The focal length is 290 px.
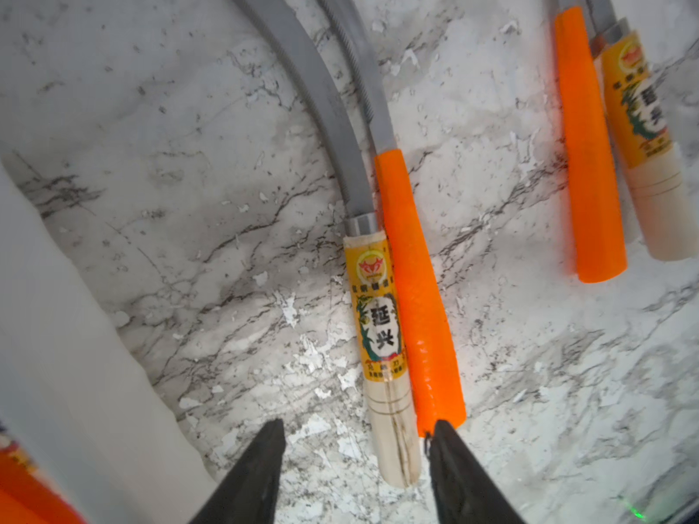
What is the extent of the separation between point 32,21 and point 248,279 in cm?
11.6

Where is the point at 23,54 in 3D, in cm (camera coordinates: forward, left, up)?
(10.8, 11.9, 7.1)

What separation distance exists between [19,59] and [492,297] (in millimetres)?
241

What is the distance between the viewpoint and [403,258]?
144 millimetres

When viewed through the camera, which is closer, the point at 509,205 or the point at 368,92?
the point at 368,92

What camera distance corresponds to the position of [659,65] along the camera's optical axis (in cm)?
19.2

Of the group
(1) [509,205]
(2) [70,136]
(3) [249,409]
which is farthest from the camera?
(1) [509,205]

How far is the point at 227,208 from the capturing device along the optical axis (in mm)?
135

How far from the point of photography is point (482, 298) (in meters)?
0.182

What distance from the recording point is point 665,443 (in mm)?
263

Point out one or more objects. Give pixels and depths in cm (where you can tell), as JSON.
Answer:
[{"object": "orange-handled sickle", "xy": [420, 295], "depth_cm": 14.6}, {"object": "marble tabletop", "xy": [200, 227], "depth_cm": 13.3}, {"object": "white tray", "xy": [42, 318]}, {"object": "wood-handled sickle", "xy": [381, 326], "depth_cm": 14.1}]

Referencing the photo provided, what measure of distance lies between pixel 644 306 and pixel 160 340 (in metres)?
0.329

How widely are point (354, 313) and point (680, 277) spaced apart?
27.7 centimetres

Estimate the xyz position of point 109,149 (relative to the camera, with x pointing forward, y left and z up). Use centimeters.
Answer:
(12.0, 9.7, 4.3)

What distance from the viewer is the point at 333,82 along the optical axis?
5.40 inches

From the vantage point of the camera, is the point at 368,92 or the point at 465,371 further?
the point at 465,371

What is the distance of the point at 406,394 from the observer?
15.1cm

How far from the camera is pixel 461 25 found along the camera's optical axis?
15.2cm
